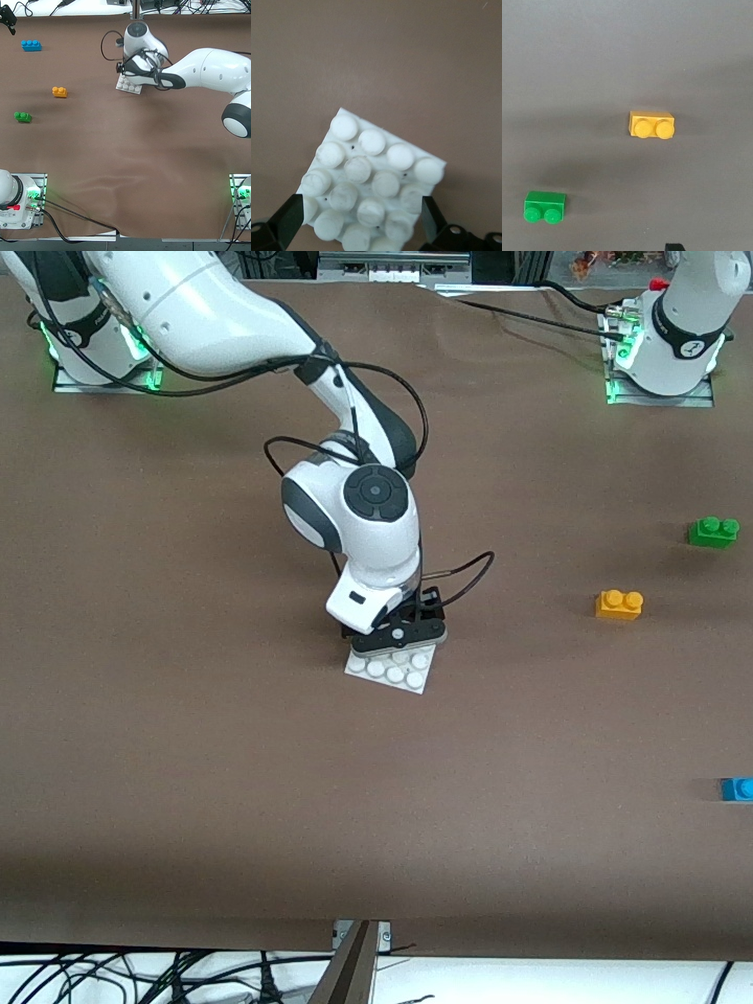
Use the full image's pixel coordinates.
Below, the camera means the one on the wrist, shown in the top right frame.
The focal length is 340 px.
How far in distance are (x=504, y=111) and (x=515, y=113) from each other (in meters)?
0.018

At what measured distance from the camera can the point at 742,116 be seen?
56.0 cm

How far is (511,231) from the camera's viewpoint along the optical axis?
566 millimetres

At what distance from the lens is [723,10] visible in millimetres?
515

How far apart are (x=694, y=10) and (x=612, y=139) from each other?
0.757ft

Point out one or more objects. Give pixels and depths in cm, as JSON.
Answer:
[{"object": "green brick", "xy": [543, 208], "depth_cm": 52.1}]

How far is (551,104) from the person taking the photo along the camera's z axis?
0.519 metres

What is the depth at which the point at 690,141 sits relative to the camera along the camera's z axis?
0.561 meters

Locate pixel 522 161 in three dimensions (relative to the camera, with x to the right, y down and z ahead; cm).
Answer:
(-17.1, 5.8, 53.6)

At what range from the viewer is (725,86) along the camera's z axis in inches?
21.43

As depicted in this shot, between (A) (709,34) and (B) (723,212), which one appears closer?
(A) (709,34)

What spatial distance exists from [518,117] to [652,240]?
31.3cm

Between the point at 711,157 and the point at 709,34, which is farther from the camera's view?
the point at 711,157

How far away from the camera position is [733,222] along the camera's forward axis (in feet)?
1.993

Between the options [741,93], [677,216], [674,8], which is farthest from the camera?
[677,216]

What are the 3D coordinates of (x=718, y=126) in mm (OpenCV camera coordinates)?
(143, 1, 560)

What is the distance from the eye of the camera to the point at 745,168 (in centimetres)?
58.3

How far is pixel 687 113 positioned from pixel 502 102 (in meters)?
0.290
